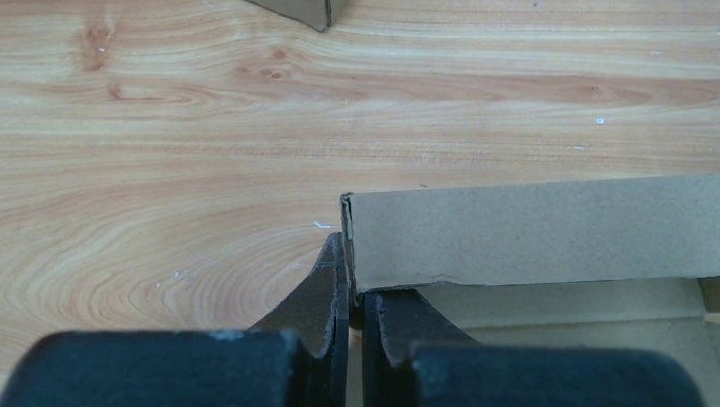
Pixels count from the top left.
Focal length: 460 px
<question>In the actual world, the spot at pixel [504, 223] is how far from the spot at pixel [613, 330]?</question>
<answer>That's roughly 10.1 cm.</answer>
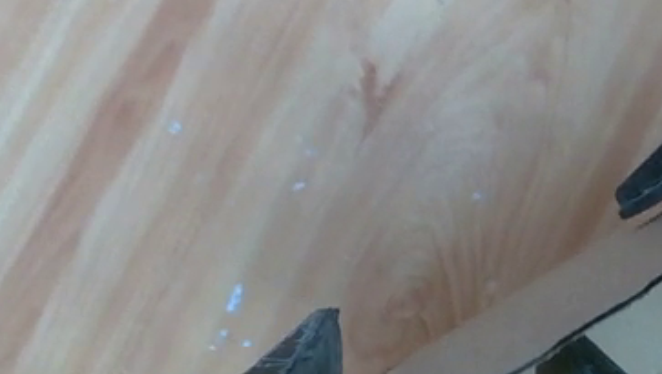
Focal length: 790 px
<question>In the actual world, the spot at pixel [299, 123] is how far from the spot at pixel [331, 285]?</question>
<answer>That's roughly 5.0 cm.</answer>
